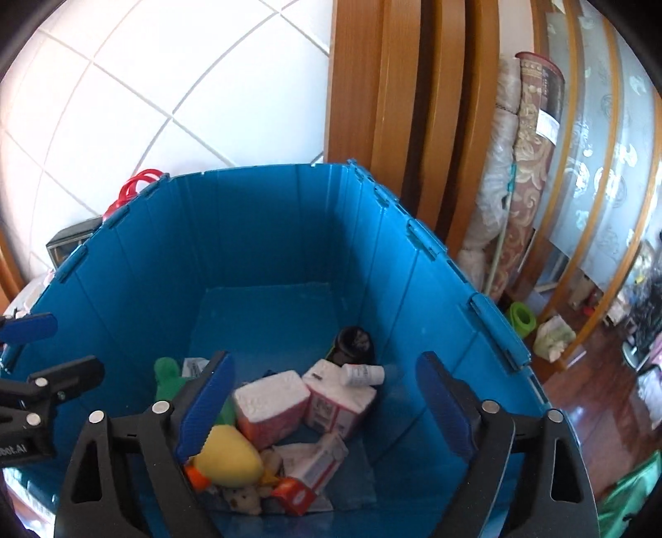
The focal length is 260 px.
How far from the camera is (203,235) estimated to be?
0.493 m

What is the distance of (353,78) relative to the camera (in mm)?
470

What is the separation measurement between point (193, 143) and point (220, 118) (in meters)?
0.100

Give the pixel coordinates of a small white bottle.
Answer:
[364,374]

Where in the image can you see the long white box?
(270, 402)

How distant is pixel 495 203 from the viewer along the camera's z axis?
0.725 meters

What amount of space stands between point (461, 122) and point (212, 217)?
696 millimetres

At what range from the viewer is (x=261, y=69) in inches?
18.68

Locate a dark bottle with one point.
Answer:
[352,346]

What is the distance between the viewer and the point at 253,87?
501mm

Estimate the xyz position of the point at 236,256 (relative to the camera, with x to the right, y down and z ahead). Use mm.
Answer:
(-200, -45, 535)

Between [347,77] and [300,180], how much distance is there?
30.5 cm

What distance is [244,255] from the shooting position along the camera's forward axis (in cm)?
53.6

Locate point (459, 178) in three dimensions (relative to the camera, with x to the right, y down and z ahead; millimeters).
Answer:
(393, -295, 645)

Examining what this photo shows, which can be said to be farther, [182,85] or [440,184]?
[440,184]

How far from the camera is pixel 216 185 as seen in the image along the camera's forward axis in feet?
1.457

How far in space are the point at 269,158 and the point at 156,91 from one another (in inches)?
16.00

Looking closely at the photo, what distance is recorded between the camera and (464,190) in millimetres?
664
